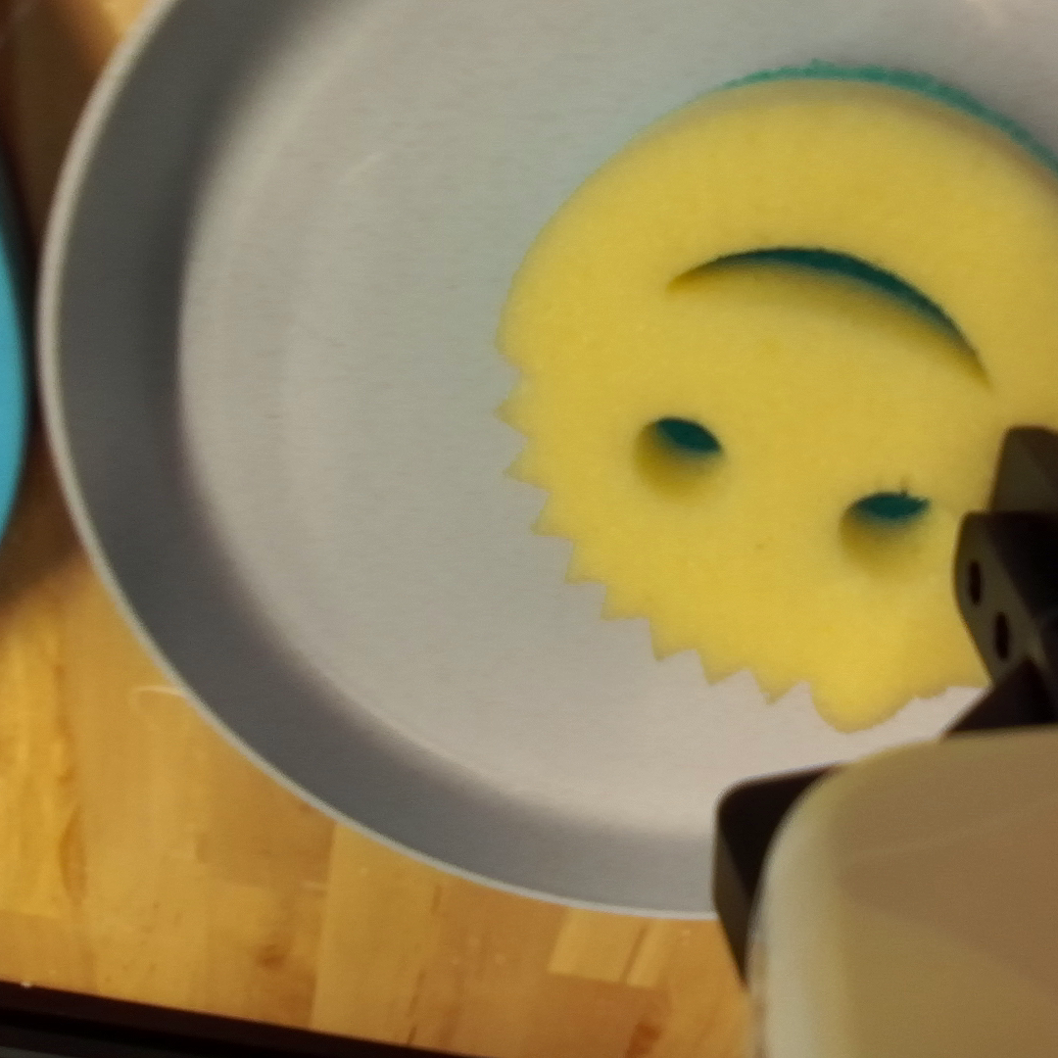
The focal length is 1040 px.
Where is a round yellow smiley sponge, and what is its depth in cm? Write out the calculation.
Location: (818, 299)
Edges: (539, 236), (993, 468)
Apparent size = √((993 - 539)² + (468 - 236)²) = 510 px
Physical size ≈ 7.5 cm
Distance from the camera = focal length · physical size / apparent size = 1040 · 7.5 / 510 = 15.3 cm
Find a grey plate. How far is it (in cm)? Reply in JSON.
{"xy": [341, 145], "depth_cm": 18.2}
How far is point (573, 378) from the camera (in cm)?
16.3
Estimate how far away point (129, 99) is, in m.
0.160
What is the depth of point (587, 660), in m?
0.250
